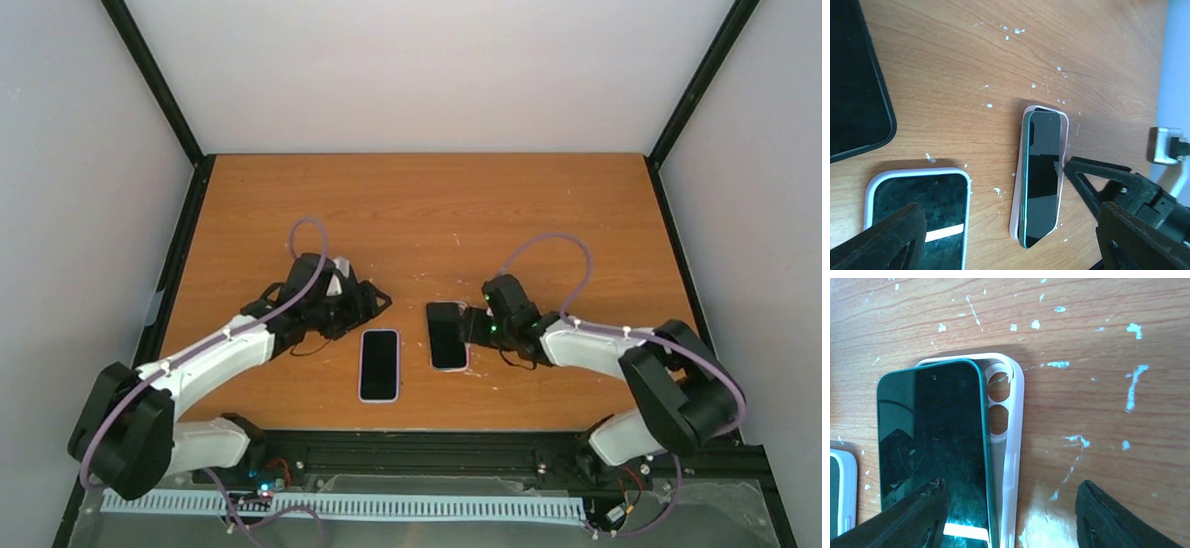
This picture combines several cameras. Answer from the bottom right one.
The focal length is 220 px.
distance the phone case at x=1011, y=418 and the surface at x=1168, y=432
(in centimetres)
7 centimetres.
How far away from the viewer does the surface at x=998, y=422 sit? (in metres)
0.12 metres.
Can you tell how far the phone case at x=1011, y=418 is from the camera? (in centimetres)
11 centimetres.
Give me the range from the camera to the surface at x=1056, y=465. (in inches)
4 inches.
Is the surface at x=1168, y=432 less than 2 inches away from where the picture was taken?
Nope.
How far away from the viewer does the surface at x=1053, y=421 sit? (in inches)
4 inches.
